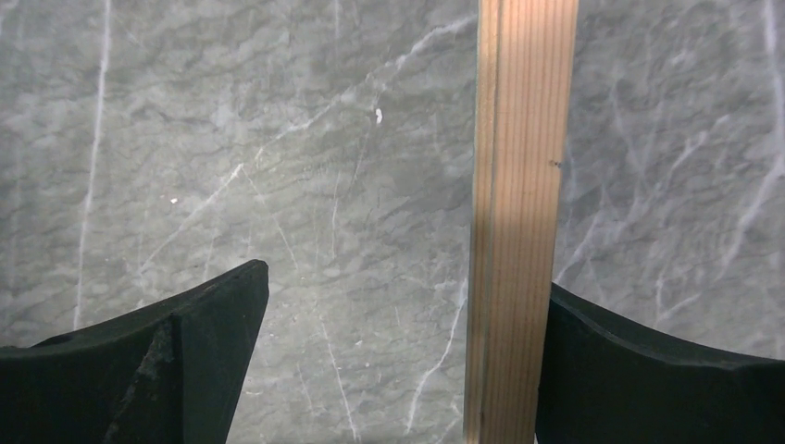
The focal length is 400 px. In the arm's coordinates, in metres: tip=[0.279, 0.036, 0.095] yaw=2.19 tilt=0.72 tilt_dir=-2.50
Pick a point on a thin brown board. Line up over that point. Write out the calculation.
Thin brown board: at (527, 27)
Spot straight below the gripper: (394, 228)
Gap right in the image: about 0.032 m
Gap up in the image: about 0.067 m
Image right, in the arm's axes = (cos(yaw), sin(yaw)) = (cos(2.19), sin(2.19)) = (-0.580, 0.814)
Image up, in the arm's axes = (-sin(yaw), cos(yaw)) = (-0.814, -0.580)
Move = gap right * image right + gap up * image up = 0.032 * (-0.580, 0.814) + 0.067 * (-0.814, -0.580) = (-0.073, -0.013) m
Target = tip + move = (0.279, 0.036) + (-0.073, -0.013) = (0.206, 0.023) m
Distance to move = sqrt((-0.073)^2 + (-0.013)^2) = 0.074 m
Lined up before moving (within 0.02 m)? 0.074 >= 0.02, so no
